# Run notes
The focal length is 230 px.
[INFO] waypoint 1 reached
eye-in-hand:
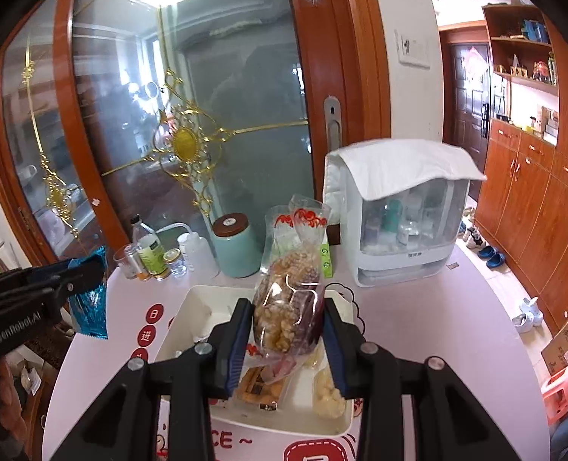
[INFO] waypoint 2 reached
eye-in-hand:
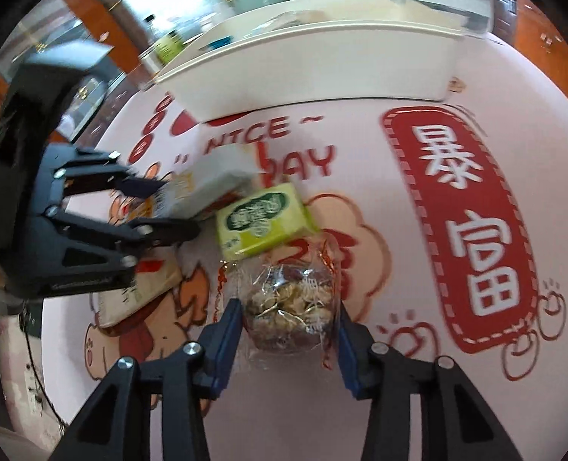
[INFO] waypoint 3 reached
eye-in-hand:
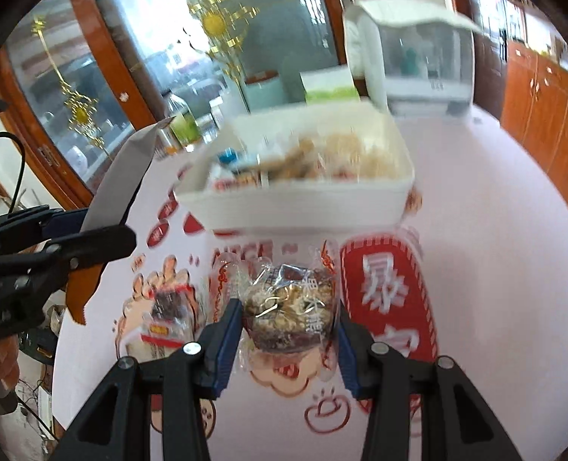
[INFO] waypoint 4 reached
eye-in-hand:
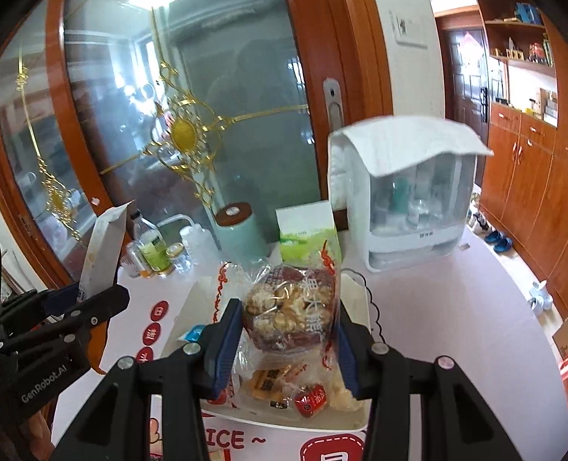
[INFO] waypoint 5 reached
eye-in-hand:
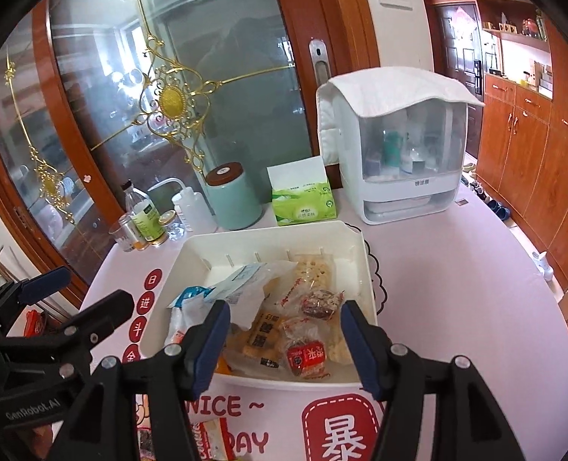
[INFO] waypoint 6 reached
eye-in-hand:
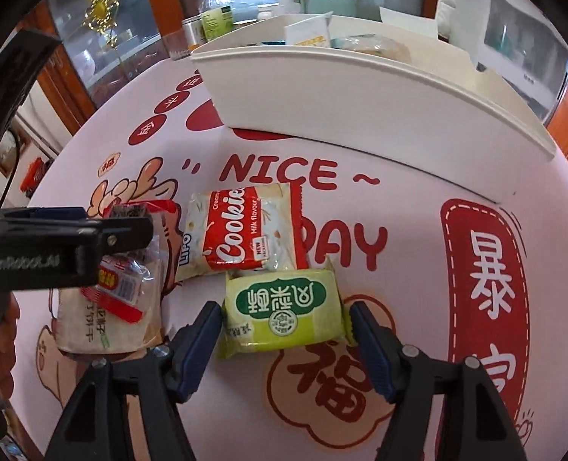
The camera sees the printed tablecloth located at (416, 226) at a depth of one hundred forty-four millimetres.
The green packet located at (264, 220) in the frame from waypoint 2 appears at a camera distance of one hundred forty-six millimetres.
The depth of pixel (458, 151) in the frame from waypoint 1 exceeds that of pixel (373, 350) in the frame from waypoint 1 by two hundred eighty millimetres.
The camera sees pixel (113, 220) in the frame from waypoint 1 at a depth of five hundred eighty millimetres.
